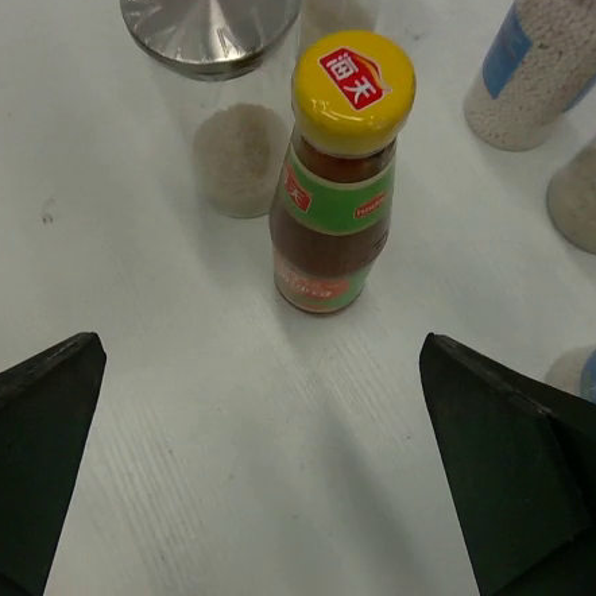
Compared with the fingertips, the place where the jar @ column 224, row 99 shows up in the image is higher.
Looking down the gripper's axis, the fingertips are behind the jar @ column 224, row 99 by 4.1in.
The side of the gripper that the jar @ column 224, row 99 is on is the left.
